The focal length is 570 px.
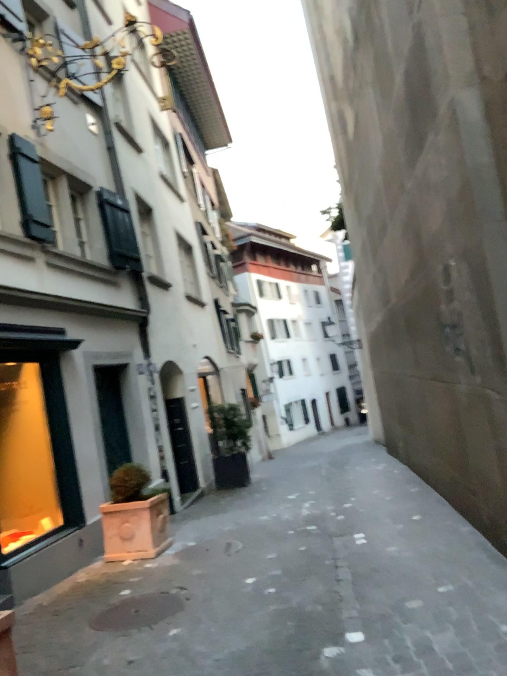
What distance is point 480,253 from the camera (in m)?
3.12

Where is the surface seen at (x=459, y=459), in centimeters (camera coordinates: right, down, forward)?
(168, 104, 458)

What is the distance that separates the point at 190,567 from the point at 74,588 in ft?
3.31

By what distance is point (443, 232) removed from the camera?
3.81 m

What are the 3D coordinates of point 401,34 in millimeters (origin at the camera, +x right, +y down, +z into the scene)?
(1117, -2219, 4242)

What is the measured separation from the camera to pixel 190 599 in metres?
4.11

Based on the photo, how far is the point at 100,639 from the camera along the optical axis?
11.8 ft

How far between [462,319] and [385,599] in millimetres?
1851

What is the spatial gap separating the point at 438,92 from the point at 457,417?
2.46m

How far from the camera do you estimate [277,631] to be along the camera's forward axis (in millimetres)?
3299

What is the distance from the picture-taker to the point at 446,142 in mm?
3369

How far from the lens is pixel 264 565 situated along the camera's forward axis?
4.64 meters

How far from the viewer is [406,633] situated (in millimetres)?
2979

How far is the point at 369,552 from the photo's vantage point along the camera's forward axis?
4527 millimetres

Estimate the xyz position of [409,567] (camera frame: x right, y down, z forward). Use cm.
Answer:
(111, 167, 399)
